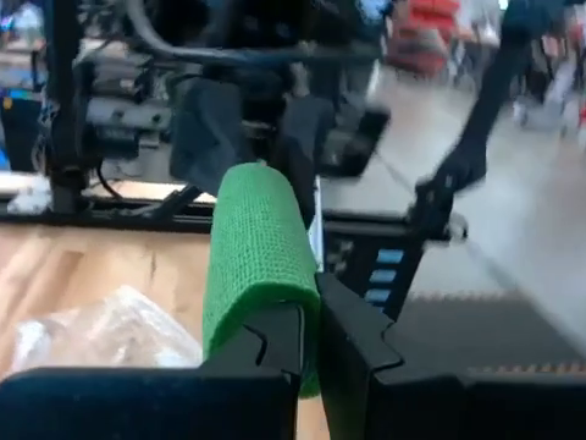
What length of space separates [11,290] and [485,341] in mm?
1739

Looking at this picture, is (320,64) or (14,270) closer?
(320,64)

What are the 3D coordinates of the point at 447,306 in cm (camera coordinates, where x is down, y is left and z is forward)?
(39.8, -70.9, 187.6)

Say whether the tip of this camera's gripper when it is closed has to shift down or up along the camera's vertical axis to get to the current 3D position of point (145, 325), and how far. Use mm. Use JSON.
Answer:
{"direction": "down", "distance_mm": 101}

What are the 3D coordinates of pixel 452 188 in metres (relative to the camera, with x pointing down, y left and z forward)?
(-0.051, -0.259, 0.667)

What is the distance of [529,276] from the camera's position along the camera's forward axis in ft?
7.471

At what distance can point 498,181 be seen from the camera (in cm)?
374.4

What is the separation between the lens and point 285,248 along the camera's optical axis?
0.101 meters

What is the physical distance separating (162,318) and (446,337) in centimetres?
148.5

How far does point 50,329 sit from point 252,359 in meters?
0.380

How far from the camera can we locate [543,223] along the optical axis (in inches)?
119.63

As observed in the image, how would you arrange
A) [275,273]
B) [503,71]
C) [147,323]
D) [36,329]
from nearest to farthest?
[275,273] < [36,329] < [147,323] < [503,71]

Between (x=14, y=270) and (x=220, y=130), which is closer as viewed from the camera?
(x=220, y=130)

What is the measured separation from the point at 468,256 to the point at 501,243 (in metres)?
0.394

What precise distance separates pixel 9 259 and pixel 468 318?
1803 millimetres

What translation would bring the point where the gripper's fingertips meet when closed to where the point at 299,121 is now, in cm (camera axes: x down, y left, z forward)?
(-7.3, -0.1, 10.4)

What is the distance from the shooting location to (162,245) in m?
0.589

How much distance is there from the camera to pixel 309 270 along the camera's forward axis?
9.8 cm

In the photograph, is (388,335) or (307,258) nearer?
(388,335)

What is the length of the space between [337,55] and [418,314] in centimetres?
170.8

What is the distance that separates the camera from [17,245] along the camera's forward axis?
0.516m

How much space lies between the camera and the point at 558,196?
367.7cm

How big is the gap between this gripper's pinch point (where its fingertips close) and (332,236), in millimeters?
567

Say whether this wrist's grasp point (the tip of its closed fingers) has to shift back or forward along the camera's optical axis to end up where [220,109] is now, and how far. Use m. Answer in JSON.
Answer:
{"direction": "forward", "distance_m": 0.081}

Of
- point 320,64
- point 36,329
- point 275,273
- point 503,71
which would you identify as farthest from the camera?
point 503,71

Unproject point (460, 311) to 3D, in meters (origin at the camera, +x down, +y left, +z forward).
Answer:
(0.416, -0.762, 1.857)

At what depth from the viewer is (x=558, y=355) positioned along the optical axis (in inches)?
67.48
